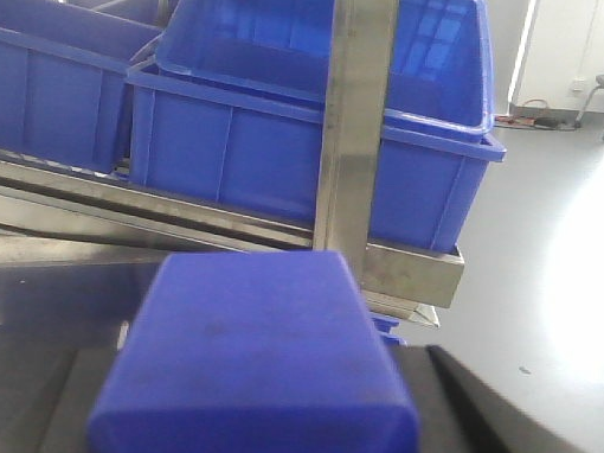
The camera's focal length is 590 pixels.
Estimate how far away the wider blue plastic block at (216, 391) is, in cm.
7.8
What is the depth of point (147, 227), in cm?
74.5
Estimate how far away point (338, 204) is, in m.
0.69
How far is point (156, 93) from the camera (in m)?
0.73
